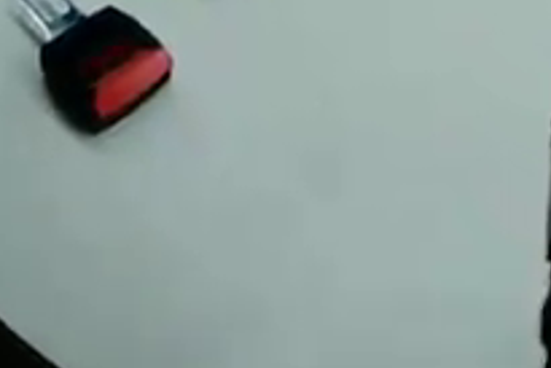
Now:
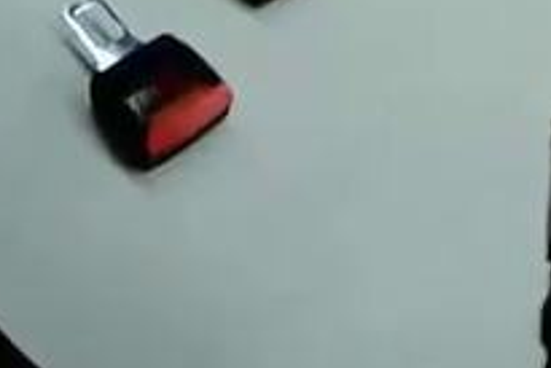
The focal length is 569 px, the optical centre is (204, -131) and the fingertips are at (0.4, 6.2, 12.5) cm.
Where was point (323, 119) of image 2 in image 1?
[263, 84]
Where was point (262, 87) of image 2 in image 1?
[202, 56]
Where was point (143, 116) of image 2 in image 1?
[91, 83]
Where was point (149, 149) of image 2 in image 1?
[97, 112]
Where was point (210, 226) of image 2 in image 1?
[165, 191]
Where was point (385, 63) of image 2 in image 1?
[321, 32]
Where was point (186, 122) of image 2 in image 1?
[130, 86]
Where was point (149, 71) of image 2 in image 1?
[94, 40]
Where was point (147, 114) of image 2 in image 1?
[93, 81]
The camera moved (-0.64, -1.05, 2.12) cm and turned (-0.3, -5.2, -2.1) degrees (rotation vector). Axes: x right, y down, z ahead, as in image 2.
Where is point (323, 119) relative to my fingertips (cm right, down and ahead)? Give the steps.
Same point in image 1: (263, 84)
Lens distortion: too large to triangulate
Depth by eye ≈ 25.1 cm
Right of the camera ≈ 5.7 cm
Down from the camera ≈ 12.0 cm
From the fingertips = (right, down, depth) - fingertips = (5.7, 12.0, 25.1) - (0.4, 6.2, 12.5) = (5.3, 5.8, 12.6) cm
Between the fingers? no
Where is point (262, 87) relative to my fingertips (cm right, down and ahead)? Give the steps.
Same point in image 1: (202, 56)
Lens distortion: too large to triangulate
Depth by eye ≈ 26.1 cm
Right of the camera ≈ 2.8 cm
Down from the camera ≈ 10.6 cm
From the fingertips = (right, down, depth) - fingertips = (2.8, 10.6, 26.1) - (0.4, 6.2, 12.5) = (2.4, 4.4, 13.6) cm
Between the fingers? no
